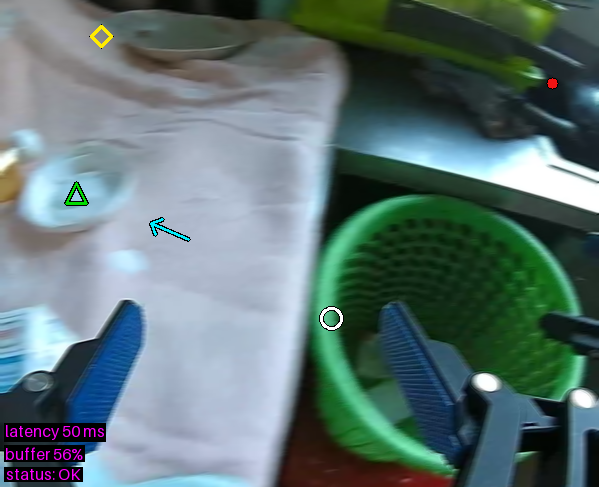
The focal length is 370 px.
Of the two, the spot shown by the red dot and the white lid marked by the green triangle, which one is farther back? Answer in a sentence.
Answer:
Of the spot shown by the red dot and the white lid marked by the green triangle, the one sitting further away is the spot shown by the red dot.
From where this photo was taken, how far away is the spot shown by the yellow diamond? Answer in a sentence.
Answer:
The depth of the spot shown by the yellow diamond is 37.7 centimeters.
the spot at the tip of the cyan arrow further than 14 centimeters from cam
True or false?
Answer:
True.
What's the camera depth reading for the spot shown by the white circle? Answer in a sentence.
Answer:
In this image, the depth of the spot shown by the white circle is roughly 27.3 centimeters.
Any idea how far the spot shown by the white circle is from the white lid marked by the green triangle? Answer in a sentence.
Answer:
As the crow flies, the spot shown by the white circle to the white lid marked by the green triangle is 22.8 centimeters.
